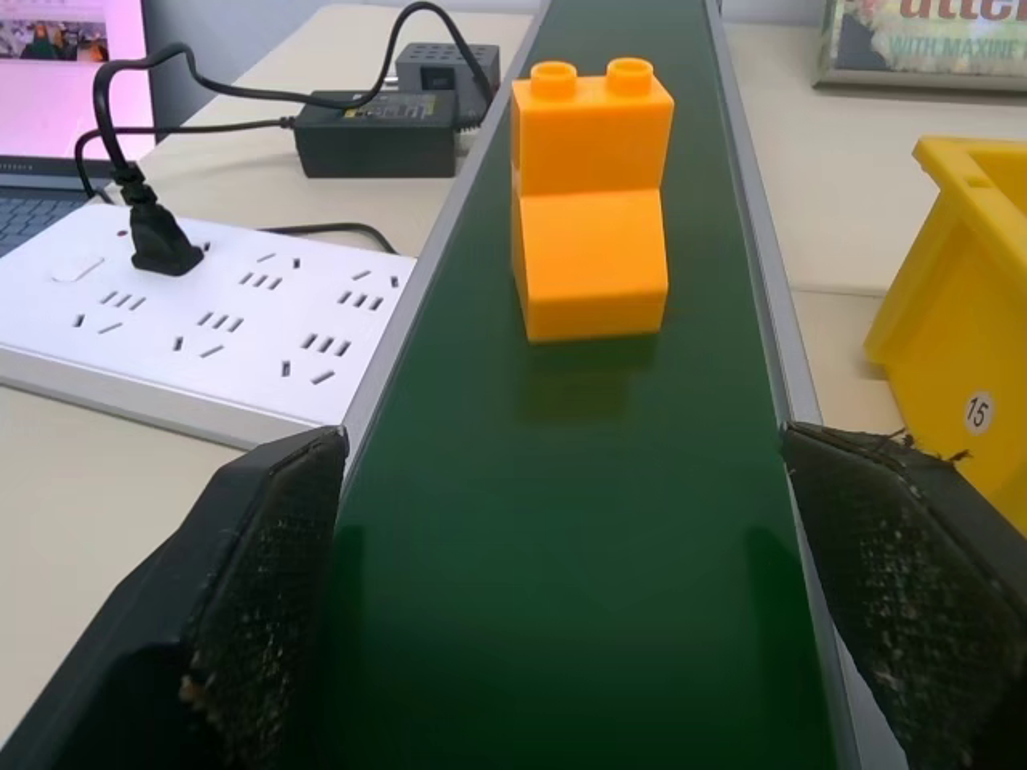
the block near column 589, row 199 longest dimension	54 mm.
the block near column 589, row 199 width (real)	32 mm.
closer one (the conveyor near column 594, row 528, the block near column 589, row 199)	The conveyor.
